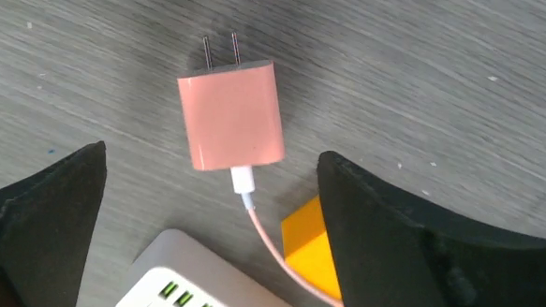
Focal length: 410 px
Tearing strips off a print of this image starting at its bottom, which of the white power strip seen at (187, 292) or the pink charger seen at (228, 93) is torn away first? Answer in JSON.
=> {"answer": "the white power strip"}
Measuring sideways from the white power strip, which edge of the frame, left or right, could a ruler reach only in the longest distance? Answer in JSON.
=> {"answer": "right"}
Splitting the image down the middle, would the right piece hold less or more of the white power strip than the left piece? Answer in JSON.
=> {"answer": "less"}
If y grows downward from the top of the photo, does the pink charger have a bigger y than the white power strip? Answer in JSON.
=> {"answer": "no"}
